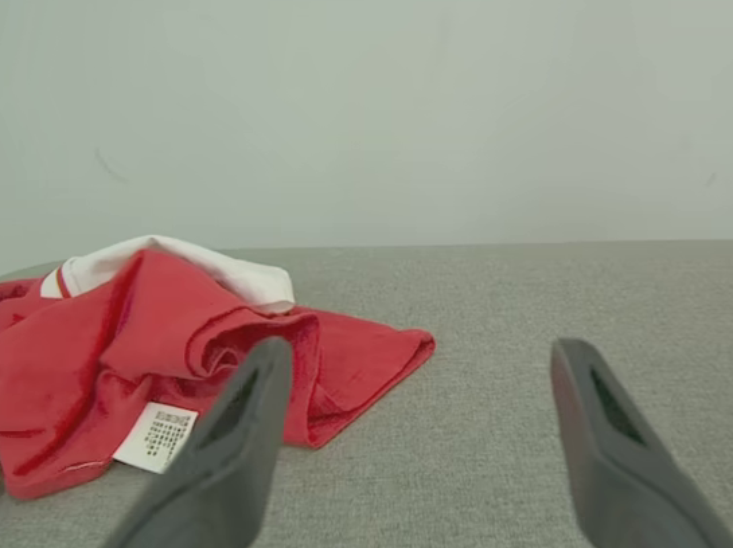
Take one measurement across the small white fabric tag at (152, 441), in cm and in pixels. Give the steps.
Real size ≈ 2.6 cm
Opposite edges: (136, 466), (176, 407)
Apparent size = √((176 − 136)² + (466 − 407)²) = 71 px
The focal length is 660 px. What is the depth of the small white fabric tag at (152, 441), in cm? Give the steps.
Depth = focal length × real size ÷ apparent size = 660 × 2.6 ÷ 71 = 24.2 cm
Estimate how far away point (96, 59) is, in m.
0.562
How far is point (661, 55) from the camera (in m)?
0.575
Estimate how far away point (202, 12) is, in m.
0.550
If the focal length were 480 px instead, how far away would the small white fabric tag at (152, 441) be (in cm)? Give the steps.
Depth = focal length × real size ÷ apparent size = 480 × 2.6 ÷ 71 = 17.6 cm
